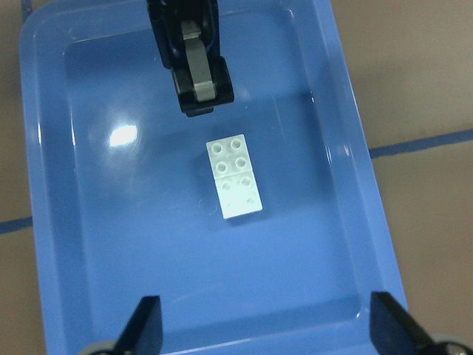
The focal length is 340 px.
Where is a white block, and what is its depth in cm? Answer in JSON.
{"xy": [235, 183], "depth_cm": 27.3}
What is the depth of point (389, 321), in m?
0.126
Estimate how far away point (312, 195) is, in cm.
29.1
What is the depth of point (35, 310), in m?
0.282
